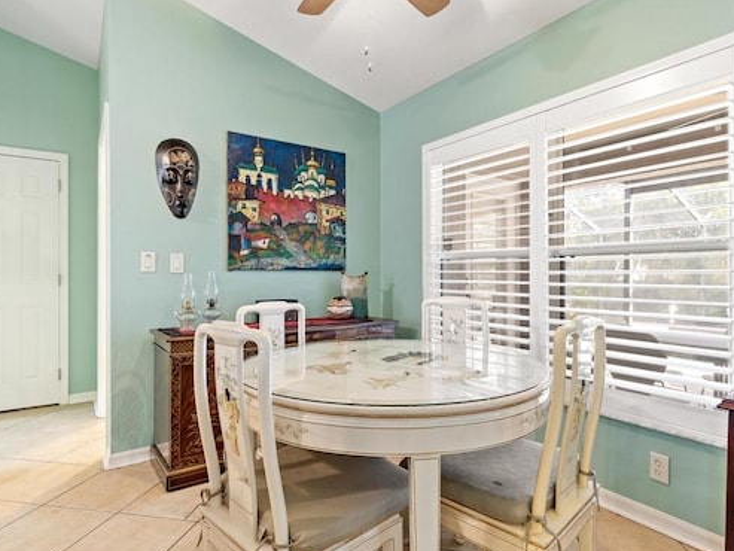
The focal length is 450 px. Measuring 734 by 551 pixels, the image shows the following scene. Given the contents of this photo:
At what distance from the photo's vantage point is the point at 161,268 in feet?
9.48

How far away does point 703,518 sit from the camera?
1.91 m

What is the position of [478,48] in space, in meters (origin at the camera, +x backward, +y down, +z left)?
(-2.86, -1.45, -0.71)

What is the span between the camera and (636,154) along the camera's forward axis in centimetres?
213

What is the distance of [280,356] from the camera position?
6.42ft

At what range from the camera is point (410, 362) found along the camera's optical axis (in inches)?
72.4

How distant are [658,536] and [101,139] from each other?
13.6 feet

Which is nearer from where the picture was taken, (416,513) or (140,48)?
(416,513)

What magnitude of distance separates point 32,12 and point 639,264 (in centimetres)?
439

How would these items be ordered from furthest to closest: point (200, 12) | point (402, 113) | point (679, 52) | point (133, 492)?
point (402, 113) > point (200, 12) > point (133, 492) > point (679, 52)

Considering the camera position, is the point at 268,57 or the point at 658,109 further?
the point at 268,57

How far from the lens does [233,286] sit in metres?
3.17

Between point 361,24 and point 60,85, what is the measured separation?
2837 millimetres

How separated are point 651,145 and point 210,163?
262 cm

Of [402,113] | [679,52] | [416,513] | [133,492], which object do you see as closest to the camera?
[416,513]

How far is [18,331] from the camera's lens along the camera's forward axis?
3.77 metres

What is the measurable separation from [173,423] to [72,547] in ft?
2.25

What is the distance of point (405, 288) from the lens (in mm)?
3649

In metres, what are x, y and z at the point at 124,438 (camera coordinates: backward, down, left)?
(-2.77, 1.01, 1.50)

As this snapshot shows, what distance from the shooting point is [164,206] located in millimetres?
2897

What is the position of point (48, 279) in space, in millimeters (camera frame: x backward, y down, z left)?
(-3887, 34, 2754)

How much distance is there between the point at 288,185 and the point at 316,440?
2.45 meters

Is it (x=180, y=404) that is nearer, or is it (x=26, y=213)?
(x=180, y=404)
